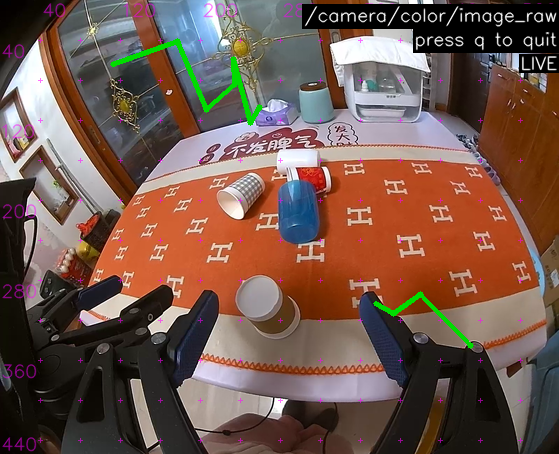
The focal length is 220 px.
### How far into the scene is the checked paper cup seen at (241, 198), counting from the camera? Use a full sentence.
The distance from the camera to the checked paper cup seen at (241, 198) is 40.8cm.

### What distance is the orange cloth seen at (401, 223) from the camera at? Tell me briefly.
The depth of the orange cloth seen at (401, 223) is 36.5cm.

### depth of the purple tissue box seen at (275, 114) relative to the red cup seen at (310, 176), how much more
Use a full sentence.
The distance from the camera to the purple tissue box seen at (275, 114) exceeds that to the red cup seen at (310, 176) by 29.3cm.

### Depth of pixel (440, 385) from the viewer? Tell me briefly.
The distance between the lens and pixel (440, 385) is 18.8cm.

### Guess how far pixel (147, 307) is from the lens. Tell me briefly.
The estimated depth of pixel (147, 307) from the camera is 11.9cm.

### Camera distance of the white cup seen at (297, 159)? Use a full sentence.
The camera depth at the white cup seen at (297, 159) is 46.2cm.

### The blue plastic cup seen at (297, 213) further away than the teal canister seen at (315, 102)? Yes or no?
No

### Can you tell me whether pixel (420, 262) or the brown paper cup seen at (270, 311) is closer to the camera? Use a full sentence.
For pixel (420, 262) versus the brown paper cup seen at (270, 311), closer to the camera is the brown paper cup seen at (270, 311).

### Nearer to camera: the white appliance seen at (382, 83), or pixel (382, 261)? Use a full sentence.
In this photo, of the white appliance seen at (382, 83) and pixel (382, 261), the one closer to the camera is pixel (382, 261).

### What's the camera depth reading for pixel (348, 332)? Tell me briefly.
Pixel (348, 332) sits 27.7cm from the camera.

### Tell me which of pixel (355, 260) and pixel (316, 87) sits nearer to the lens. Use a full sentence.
Between pixel (355, 260) and pixel (316, 87), the one closer to the camera is pixel (355, 260).

